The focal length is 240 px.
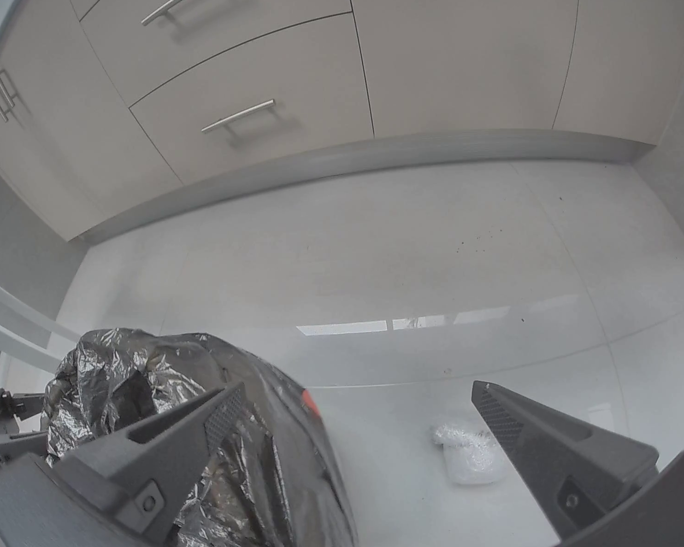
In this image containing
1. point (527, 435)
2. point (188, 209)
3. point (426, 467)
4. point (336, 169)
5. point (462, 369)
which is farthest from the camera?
point (188, 209)

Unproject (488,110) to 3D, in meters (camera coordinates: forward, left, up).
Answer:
(0.337, -0.267, 0.299)

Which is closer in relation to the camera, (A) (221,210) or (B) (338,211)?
(B) (338,211)

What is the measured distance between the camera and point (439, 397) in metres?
0.27

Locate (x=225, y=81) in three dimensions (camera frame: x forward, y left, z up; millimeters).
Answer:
(312, 201, 322)

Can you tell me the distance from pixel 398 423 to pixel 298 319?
21.1 cm

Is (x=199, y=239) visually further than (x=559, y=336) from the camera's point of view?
Yes

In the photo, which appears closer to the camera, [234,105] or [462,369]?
[462,369]

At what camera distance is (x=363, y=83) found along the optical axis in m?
0.32

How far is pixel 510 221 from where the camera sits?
1.248 feet

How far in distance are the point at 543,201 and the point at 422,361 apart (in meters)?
0.41

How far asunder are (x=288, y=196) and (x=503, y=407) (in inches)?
22.45

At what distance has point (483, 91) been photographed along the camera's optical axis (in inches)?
12.17

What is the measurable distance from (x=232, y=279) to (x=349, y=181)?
336 millimetres

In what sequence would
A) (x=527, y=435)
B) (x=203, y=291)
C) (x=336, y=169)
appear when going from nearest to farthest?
(x=527, y=435) < (x=203, y=291) < (x=336, y=169)

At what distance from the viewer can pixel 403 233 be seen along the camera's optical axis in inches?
16.50

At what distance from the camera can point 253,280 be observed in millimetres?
438

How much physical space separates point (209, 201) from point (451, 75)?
659 millimetres

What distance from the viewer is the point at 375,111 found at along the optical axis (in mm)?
366

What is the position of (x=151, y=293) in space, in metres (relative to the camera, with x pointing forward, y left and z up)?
(0.496, 0.467, -0.052)

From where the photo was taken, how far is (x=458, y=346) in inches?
11.75

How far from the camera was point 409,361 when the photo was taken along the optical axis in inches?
12.01

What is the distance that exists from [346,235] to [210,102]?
357mm
